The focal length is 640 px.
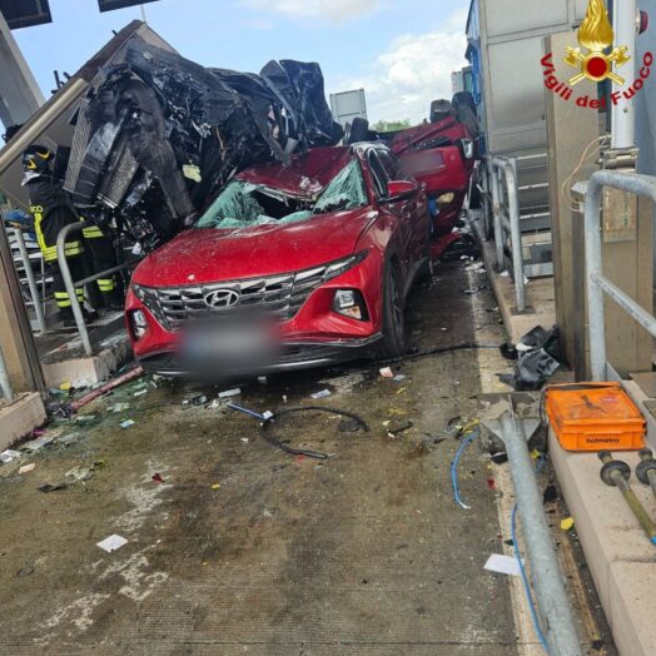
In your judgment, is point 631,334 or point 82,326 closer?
point 631,334

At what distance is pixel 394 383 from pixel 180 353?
1566 mm

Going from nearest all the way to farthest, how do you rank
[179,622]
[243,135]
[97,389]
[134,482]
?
1. [179,622]
2. [134,482]
3. [97,389]
4. [243,135]

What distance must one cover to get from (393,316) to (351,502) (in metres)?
1.97

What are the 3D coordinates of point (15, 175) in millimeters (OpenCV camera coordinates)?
(-4032, -1966, 8232)

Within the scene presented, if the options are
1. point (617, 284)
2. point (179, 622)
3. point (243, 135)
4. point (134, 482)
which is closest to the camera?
point (179, 622)

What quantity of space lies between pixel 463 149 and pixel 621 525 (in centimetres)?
741

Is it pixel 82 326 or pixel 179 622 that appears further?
pixel 82 326

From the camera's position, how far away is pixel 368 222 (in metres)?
4.91

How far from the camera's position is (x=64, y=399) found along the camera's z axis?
545 cm

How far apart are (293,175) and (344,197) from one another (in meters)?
0.79

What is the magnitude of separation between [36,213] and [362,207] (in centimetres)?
365

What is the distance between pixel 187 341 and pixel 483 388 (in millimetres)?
2085

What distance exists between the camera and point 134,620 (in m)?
2.60

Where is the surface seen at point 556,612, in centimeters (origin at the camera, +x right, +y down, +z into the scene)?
(75, 93, 208)

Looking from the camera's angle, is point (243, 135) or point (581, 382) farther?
point (243, 135)

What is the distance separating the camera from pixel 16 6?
1542cm

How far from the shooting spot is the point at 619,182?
2377 mm

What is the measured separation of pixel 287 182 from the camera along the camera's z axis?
19.2 ft

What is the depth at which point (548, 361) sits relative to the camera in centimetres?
384

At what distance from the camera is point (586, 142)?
11.3 feet

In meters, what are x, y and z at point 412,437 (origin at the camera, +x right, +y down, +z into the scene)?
(0.51, 0.66, 3.83)

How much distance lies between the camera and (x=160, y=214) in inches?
262
